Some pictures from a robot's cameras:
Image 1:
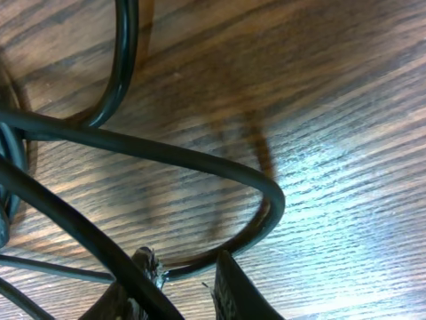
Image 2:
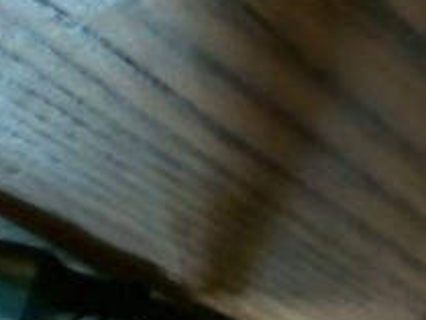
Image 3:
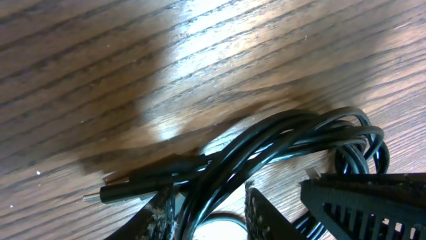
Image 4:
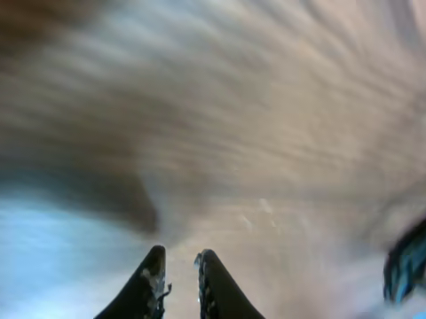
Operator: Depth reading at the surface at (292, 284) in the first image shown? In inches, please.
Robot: ~4.6 inches
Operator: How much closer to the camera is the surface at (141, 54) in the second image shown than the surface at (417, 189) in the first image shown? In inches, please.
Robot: 1.0 inches
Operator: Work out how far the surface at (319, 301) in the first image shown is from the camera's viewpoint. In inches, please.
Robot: ~4.7 inches
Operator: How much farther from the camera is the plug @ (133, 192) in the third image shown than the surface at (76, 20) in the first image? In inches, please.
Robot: 1.3 inches
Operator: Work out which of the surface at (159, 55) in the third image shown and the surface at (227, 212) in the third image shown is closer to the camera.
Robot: The surface at (159, 55) in the third image shown
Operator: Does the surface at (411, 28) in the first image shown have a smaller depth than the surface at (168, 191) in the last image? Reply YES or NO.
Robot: YES
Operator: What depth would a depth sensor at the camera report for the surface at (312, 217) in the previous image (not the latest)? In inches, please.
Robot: ~6.8 inches
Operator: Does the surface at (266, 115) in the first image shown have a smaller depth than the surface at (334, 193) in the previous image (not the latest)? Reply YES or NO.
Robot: YES
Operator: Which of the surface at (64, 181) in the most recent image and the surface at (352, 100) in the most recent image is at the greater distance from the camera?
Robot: The surface at (352, 100) in the most recent image
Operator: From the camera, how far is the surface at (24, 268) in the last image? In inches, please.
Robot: ~3.2 inches
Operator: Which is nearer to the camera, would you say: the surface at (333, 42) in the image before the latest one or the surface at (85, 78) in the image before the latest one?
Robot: The surface at (85, 78) in the image before the latest one
